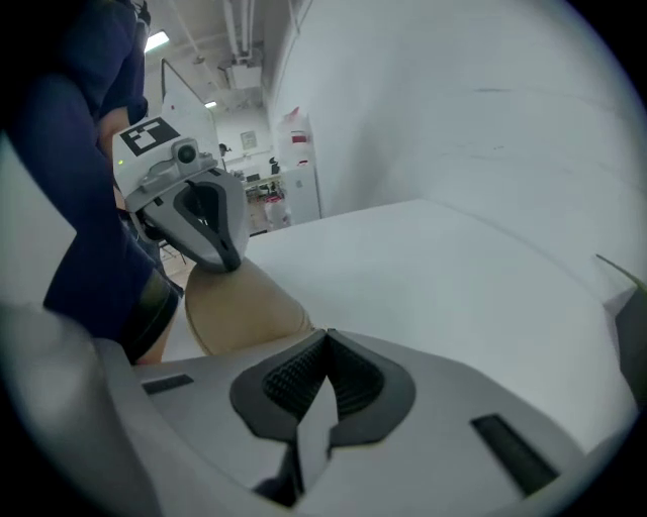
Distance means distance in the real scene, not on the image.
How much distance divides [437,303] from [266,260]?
271mm

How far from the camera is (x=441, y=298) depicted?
0.153 m

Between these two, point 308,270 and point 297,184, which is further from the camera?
point 297,184

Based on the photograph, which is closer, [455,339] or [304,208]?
[455,339]

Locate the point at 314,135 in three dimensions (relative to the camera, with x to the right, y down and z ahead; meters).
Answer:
(-0.091, -0.957, 1.032)

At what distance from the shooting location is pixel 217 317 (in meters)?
0.094

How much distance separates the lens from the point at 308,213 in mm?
1412

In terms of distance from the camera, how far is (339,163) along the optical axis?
853mm

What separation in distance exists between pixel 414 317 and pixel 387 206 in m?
0.332

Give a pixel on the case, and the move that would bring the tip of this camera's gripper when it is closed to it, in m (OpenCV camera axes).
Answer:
(243,308), offset (-0.052, -0.015, -0.008)

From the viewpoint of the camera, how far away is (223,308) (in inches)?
3.80

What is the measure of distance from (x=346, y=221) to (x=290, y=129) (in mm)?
1194

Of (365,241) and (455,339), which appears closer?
(455,339)

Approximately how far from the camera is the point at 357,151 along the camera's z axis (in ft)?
2.138

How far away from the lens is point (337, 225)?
1.113 feet

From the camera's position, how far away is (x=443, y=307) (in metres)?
0.143

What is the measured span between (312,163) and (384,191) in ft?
3.001

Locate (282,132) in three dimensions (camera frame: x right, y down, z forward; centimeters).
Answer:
(-36.9, -104.2, 106.0)
